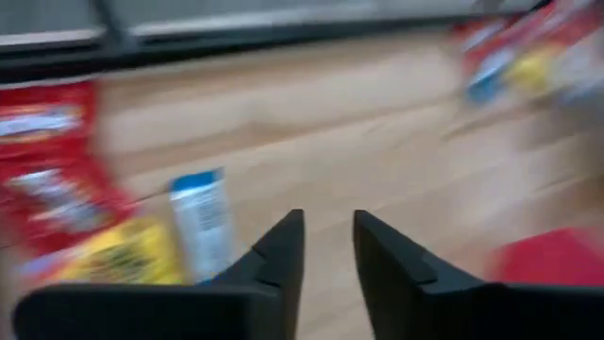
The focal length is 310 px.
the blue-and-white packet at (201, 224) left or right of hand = left
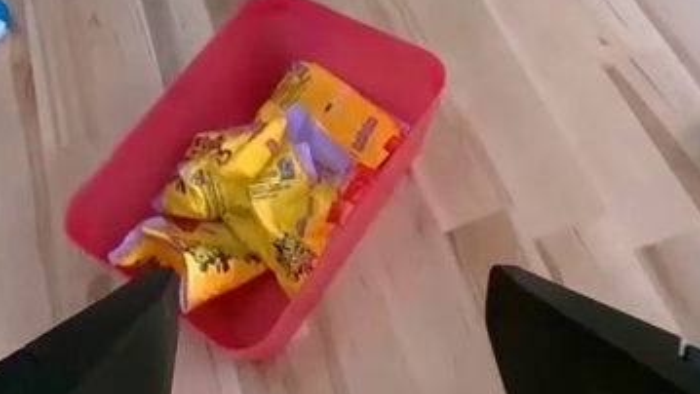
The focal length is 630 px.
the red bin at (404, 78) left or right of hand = right
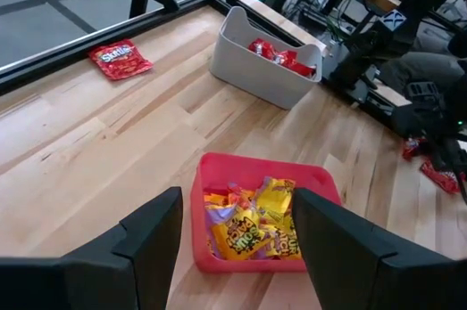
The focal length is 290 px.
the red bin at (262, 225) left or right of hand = right
